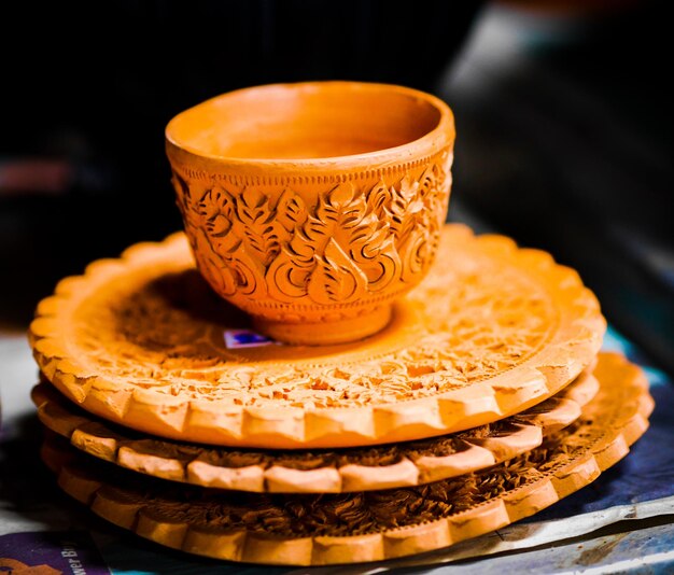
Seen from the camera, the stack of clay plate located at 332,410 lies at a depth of 0.497m.
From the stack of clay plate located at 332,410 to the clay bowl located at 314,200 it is 0.079m.
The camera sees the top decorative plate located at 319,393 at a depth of 0.519m.
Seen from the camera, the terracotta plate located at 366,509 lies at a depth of 0.513m.
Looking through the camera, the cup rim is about 0.509m away.
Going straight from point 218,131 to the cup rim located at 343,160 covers 0.097m.
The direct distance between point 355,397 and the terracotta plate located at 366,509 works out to 0.041m.
